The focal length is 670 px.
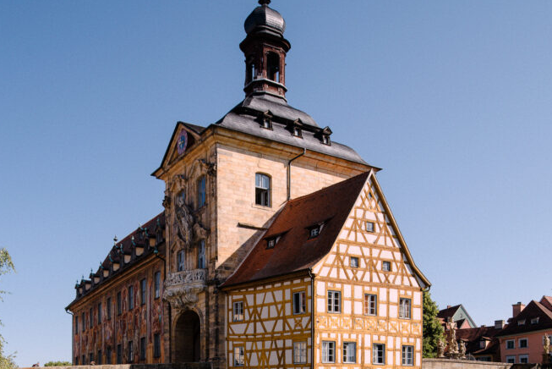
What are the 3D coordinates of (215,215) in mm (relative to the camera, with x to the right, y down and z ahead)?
(-2370, 1217, 26434)

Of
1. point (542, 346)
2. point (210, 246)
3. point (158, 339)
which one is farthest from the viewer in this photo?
point (542, 346)

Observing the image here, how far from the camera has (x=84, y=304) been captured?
51.8m

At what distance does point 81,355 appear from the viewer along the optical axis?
51.4 metres

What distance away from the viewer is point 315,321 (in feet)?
71.9

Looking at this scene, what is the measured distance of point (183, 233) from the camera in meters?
28.3

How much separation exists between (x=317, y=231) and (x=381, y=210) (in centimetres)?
250

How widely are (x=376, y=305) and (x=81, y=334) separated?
35.4 m

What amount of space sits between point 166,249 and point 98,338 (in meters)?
18.3

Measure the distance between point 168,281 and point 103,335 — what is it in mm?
18715

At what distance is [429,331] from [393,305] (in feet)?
62.7

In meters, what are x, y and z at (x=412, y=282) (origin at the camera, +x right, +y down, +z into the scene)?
(4.97, 3.59, 24.91)

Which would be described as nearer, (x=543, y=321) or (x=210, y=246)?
(x=210, y=246)

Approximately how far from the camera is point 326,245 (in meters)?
23.0

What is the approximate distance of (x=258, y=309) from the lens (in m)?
24.1

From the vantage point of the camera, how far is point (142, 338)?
35.2 m

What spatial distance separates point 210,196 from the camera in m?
26.8

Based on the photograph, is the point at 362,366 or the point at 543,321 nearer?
the point at 362,366

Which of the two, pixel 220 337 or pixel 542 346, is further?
pixel 542 346

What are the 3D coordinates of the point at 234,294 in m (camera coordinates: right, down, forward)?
(-1.56, 4.14, 25.20)

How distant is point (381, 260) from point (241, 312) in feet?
17.9

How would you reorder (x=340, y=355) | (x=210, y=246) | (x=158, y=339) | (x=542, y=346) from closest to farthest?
(x=340, y=355) < (x=210, y=246) < (x=158, y=339) < (x=542, y=346)

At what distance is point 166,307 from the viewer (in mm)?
28905
